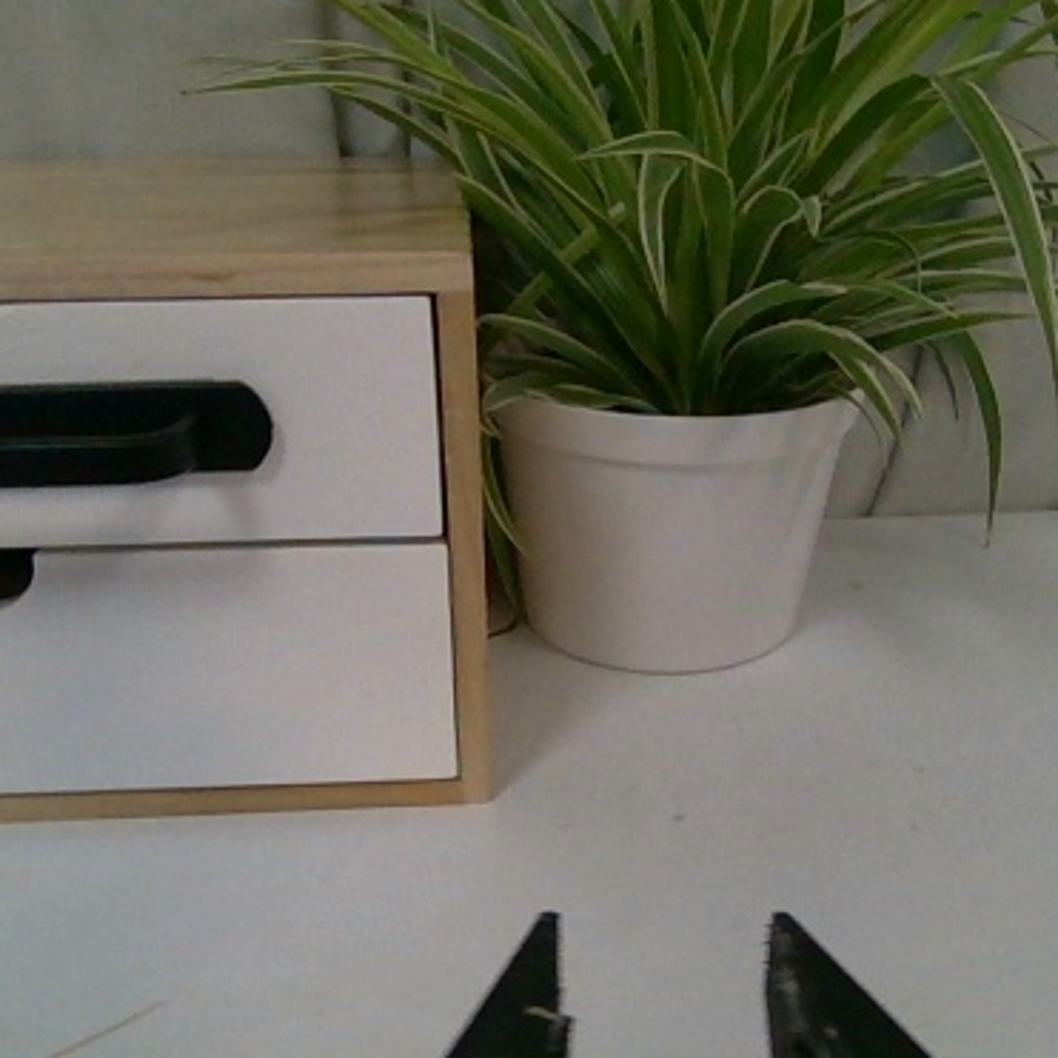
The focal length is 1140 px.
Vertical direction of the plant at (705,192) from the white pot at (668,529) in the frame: up
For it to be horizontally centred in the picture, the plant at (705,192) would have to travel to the left.
